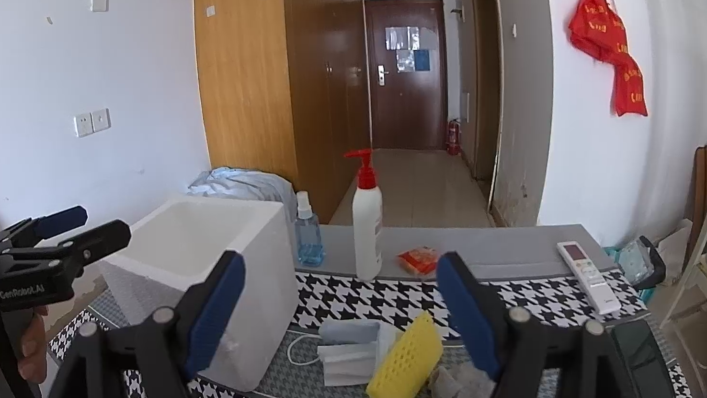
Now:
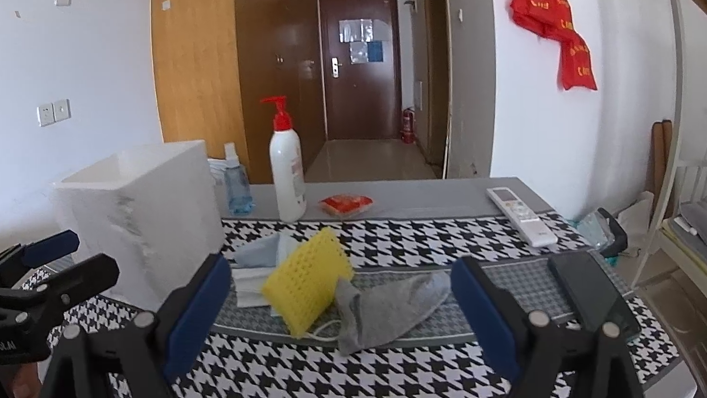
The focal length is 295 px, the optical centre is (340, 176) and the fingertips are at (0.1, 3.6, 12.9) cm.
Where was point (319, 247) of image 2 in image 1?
[420, 336]
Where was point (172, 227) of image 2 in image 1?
[255, 310]
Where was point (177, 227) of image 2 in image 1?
[259, 308]
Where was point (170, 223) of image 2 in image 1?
[253, 306]
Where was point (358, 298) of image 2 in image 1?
[458, 390]
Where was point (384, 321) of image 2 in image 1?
out of view
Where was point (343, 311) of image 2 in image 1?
out of view
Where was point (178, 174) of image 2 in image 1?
[261, 251]
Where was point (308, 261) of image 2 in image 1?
[410, 353]
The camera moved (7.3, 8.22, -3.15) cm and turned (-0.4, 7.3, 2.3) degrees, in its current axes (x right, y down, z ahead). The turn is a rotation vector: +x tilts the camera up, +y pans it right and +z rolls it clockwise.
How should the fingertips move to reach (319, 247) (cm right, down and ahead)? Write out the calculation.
Match in image 1: (420, 336)
Lens distortion: too large to triangulate
Depth ≈ 29.3 cm
Right of the camera = (x − centre x) × depth / focal length = (319 − 340) × 29.3 / 295 = -2.1 cm
Down from the camera = (y − centre y) × depth / focal length = (247 − 176) × 29.3 / 295 = 7.1 cm
From the fingertips = (right, down, depth) − fingertips = (-2.1, 7.1, 29.3) − (0.1, 3.6, 12.9) = (-2.2, 3.5, 16.4) cm
Would the fingertips close on that exact spot? no
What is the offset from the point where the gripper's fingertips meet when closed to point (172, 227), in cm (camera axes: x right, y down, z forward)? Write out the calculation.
Match in image 1: (255, 310)
Lens distortion: too large to triangulate
Depth ≈ 28.7 cm
Right of the camera ≈ -18.7 cm
Down from the camera ≈ 5.7 cm
From the fingertips = (right, down, depth) − fingertips = (-18.7, 5.7, 28.7) − (0.1, 3.6, 12.9) = (-18.8, 2.1, 15.8) cm
Would the fingertips close on that exact spot? no
